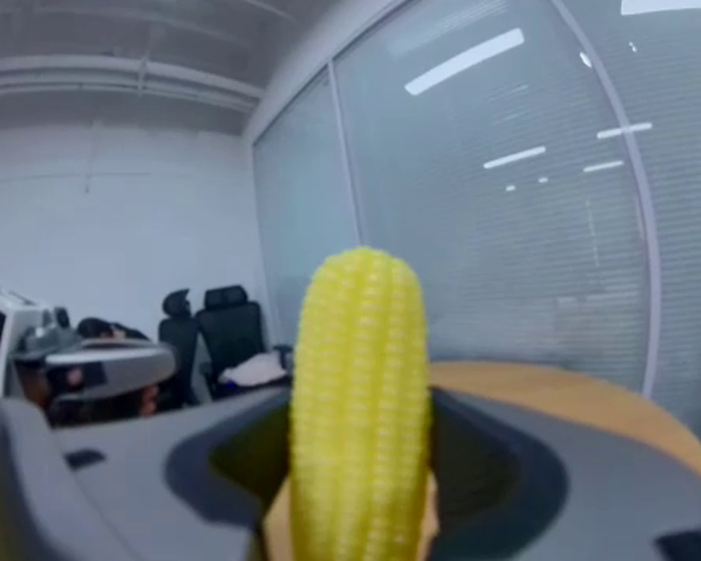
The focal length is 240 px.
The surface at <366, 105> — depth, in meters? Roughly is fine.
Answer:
0.98m
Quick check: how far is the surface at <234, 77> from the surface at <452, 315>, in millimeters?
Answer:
2756mm
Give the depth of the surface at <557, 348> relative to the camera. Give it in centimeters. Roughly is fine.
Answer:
59cm
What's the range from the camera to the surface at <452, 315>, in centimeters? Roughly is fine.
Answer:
85cm
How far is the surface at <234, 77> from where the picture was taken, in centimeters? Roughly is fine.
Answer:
178cm
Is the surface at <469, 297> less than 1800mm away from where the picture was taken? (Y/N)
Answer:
Y
